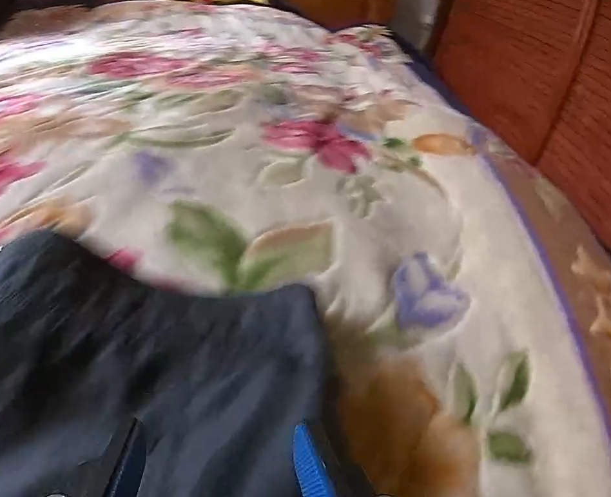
Question: Is the bedspread at <223, 147> more than 100 cm from where the picture was taken? Reply YES or NO.
Answer: NO

Question: Is pixel <554, 336> more than 56 cm from where the picture was taken? Reply YES or NO.
Answer: NO

Question: Is pixel <363, 160> more than 37 cm from where the picture was taken? Reply YES or NO.
Answer: YES

Question: Is pixel <396, 23> more than 61 cm from where the picture was taken? Reply YES or NO.
Answer: YES

Question: Is pixel <364, 263> more than 70 cm from where the picture was taken? Reply YES or NO.
Answer: NO

Question: Is pixel <477, 126> more than 25 cm from where the picture was taken? Reply YES or NO.
Answer: YES

Question: Checking: how far is the bedspread at <223, 147> from pixel <363, 160>?
Answer: Roughly 17.0 cm in a straight line.

